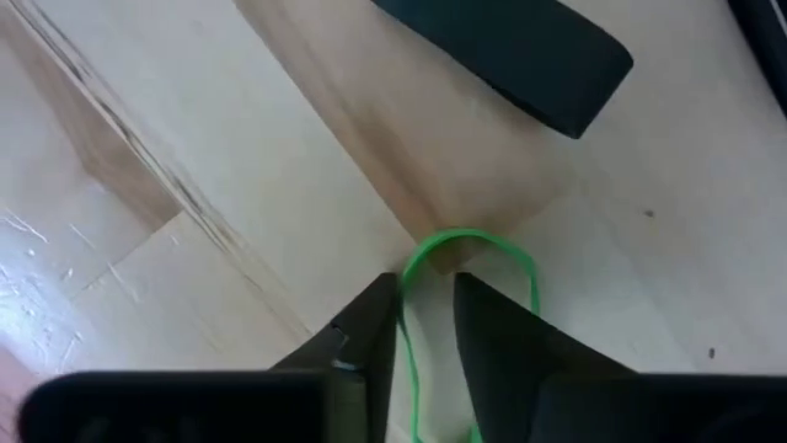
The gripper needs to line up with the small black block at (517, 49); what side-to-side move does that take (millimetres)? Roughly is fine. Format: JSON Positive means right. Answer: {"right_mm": 14}
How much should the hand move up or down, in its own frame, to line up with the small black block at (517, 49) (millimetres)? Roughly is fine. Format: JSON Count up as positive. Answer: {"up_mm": 61}
